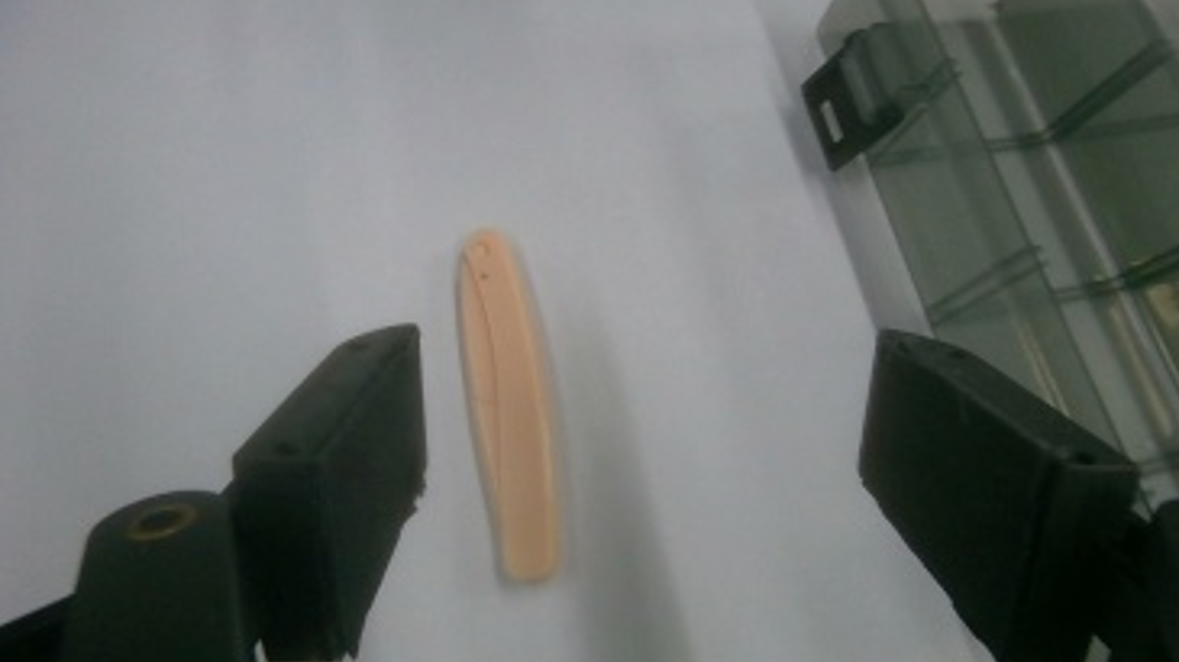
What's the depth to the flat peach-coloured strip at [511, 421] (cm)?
15.7
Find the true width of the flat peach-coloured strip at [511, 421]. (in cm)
1.8
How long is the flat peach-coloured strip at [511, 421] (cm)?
8.2
